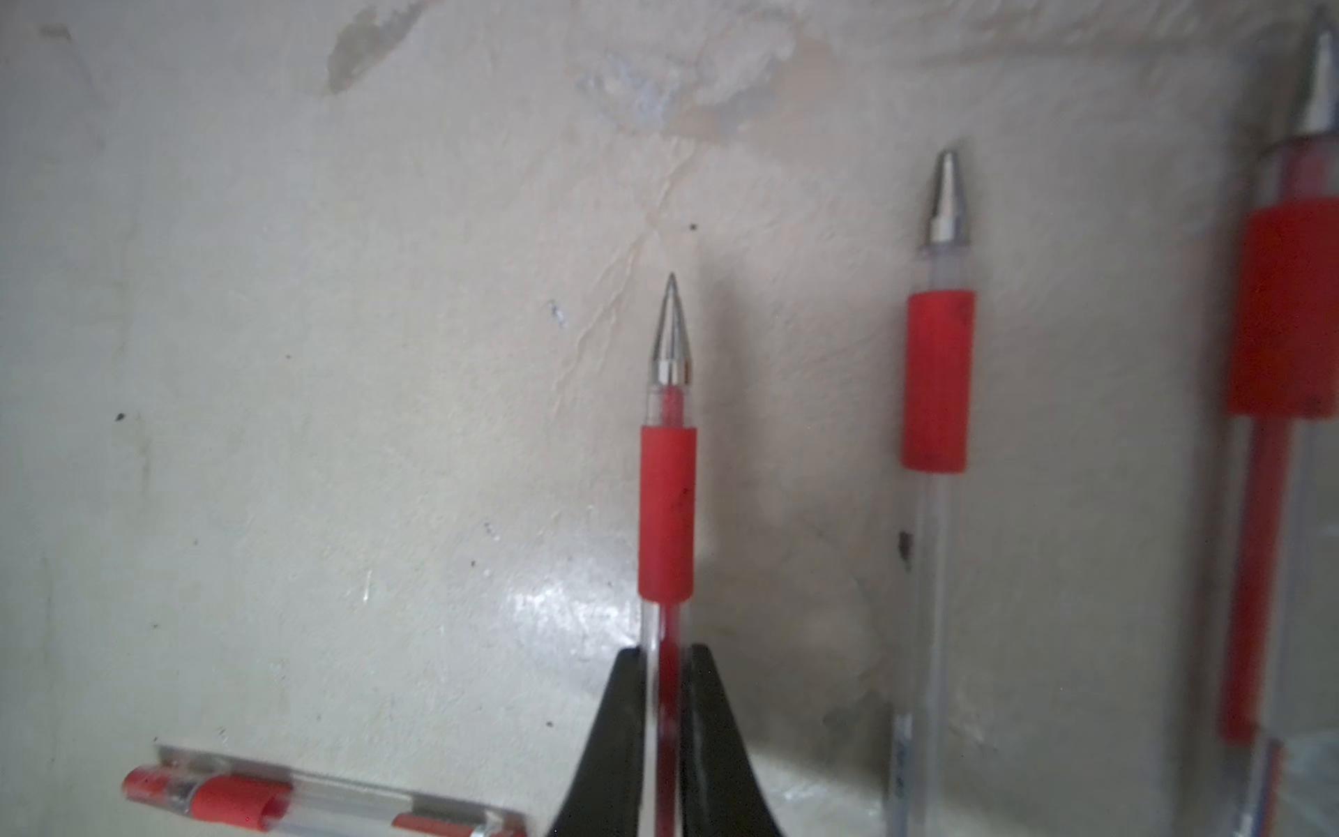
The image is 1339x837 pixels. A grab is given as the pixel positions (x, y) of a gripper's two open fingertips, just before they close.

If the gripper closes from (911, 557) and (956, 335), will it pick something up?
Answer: No

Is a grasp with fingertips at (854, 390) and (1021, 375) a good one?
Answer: Yes

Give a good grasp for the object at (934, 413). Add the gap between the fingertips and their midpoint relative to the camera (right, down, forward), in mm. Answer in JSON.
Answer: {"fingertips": [[841, 384], [1038, 383]], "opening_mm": 32, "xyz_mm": [50, -5, 87]}

